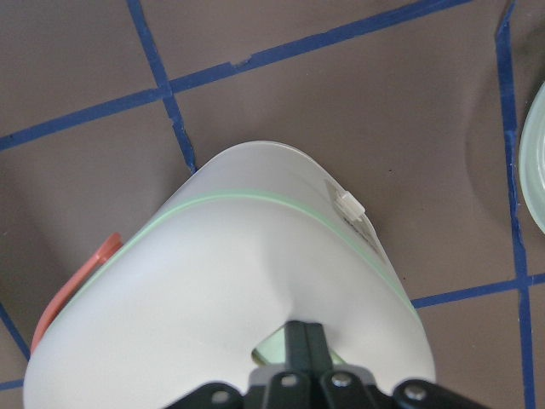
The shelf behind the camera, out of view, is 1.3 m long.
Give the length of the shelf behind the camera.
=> 1.3 m
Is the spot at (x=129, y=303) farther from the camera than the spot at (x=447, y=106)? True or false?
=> False
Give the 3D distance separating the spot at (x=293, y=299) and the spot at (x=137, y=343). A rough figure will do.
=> They're about 7 cm apart.
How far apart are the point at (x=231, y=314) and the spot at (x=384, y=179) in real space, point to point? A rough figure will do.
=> The distance is about 20 cm.
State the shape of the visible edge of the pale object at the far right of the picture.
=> Curved, like part of a circle
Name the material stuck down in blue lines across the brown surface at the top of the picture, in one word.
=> Tape
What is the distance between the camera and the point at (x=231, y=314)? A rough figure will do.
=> I'd estimate 16 cm.
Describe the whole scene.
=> A large, smooth white object with a pale green line around it sits on a brown surface marked with crossing strips of blue tape. A reddish-orange curved piece is at its left side, and part of a pale, rounded object shows at the right edge. Dark gripper parts are visible at the bottom.
